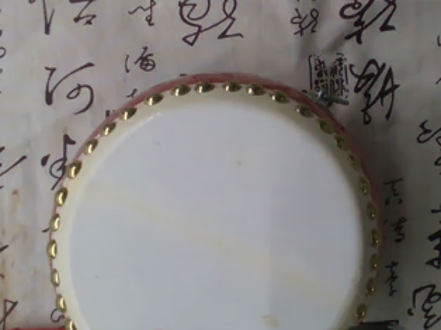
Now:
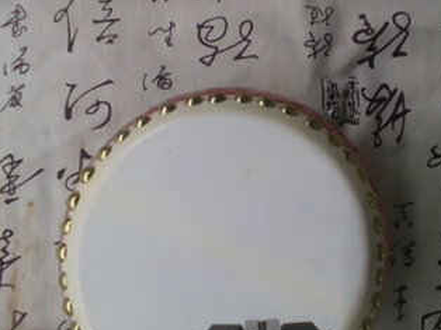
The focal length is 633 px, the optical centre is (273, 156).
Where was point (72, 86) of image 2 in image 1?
[51, 70]
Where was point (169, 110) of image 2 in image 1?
[155, 100]
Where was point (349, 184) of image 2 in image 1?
[341, 172]
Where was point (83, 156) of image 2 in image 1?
[67, 142]
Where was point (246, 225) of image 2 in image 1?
[239, 216]
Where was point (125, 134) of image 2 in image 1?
[111, 126]
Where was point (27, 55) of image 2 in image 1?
[2, 38]
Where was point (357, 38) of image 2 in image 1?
[344, 13]
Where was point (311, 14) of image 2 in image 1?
out of view
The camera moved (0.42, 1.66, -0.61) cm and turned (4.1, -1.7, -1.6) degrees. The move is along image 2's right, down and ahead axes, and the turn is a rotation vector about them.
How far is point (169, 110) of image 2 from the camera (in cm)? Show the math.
Same point in image 1: (155, 100)
Lens distortion: small
Corrected for the turn = (155, 100) rotated by (-4.1, 1.7, 1.6) degrees = (176, 143)
Disparity in y = 143 - 110 = 33 px
Pixels from centre = 143 - 156 = -13 px
Depth = (focal length * move down - pixels from centre * move ahead) / disparity = (633 * 1.66 - (-13) * (-0.61)) / 33 = (1050.78 - 7.93) / 33 = 1042.85 / 33 = 31.6 cm
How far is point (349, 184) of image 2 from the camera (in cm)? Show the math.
Same point in image 1: (341, 172)
Lens distortion: small
Corrected for the turn = (341, 172) rotated by (-4.1, 1.7, 1.6) degrees = (359, 220)
Disparity in y = 220 - 184 = 36 px
Pixels from centre = 220 - 156 = 64 px
Depth = (focal length * move down - pixels from centre * move ahead) / disparity = (633 * 1.66 - 64 * (-0.61)) / 36 = (1050.78 - (-39.04)) / 36 = 1089.82 / 36 = 30.3 cm
